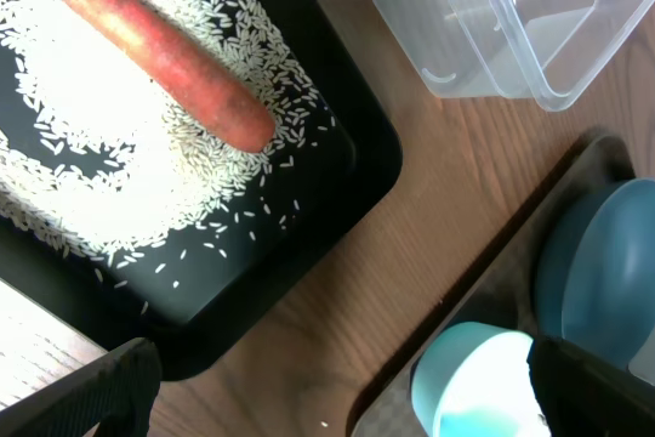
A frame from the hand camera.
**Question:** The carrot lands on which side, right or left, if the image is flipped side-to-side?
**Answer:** right

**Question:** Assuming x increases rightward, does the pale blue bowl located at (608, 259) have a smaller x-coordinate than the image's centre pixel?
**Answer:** no

